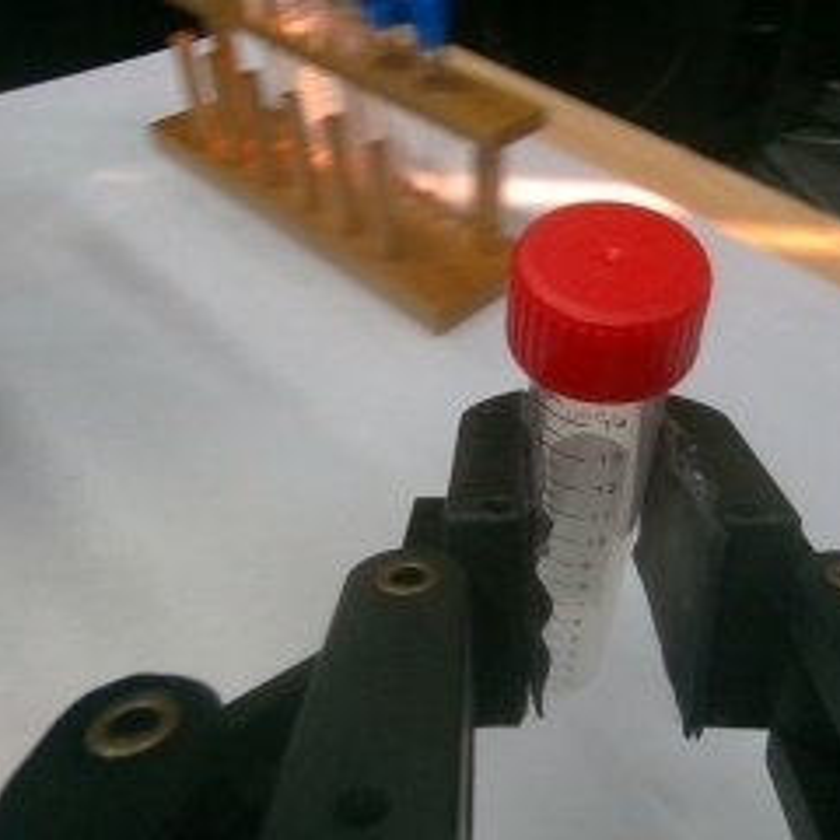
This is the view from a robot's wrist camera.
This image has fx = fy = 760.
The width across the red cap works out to 1.6 cm.
